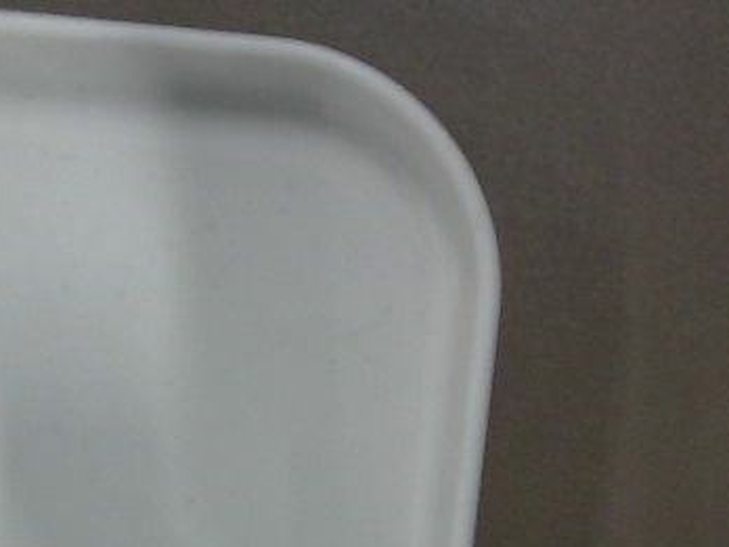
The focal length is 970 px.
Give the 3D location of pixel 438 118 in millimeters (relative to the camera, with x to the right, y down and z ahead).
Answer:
(12, -24, 150)

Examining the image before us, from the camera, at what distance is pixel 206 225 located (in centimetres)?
15.1

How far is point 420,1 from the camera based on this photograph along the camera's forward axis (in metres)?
0.149

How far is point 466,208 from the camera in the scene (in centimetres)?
14.7

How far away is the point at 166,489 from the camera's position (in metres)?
0.154

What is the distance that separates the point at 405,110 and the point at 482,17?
0.019 meters

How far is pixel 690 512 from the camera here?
15.0cm

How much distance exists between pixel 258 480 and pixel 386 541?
22mm

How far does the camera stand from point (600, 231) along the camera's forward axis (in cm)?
14.9

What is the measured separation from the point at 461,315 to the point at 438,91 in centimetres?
3.5

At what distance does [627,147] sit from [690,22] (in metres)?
0.021

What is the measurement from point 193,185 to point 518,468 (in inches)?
2.65

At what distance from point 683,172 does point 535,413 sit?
44mm

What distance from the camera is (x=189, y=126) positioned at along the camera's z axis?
0.150 metres

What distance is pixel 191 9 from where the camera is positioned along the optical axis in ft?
0.501

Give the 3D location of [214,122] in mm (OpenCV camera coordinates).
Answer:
(-23, -23, 150)

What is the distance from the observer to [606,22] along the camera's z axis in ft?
0.482

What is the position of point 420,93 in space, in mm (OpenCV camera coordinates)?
(9, -28, 150)
